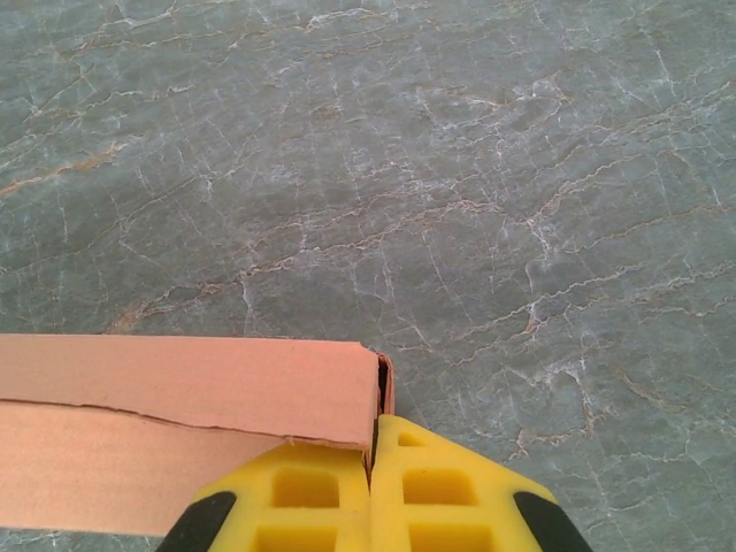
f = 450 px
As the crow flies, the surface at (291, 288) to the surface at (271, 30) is 0.169 meters.
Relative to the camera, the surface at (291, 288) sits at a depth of 0.220 meters.
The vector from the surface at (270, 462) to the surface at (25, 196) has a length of 0.258 meters.
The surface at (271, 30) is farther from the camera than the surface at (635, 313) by 0.069 meters.
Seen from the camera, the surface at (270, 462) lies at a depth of 0.072 meters.
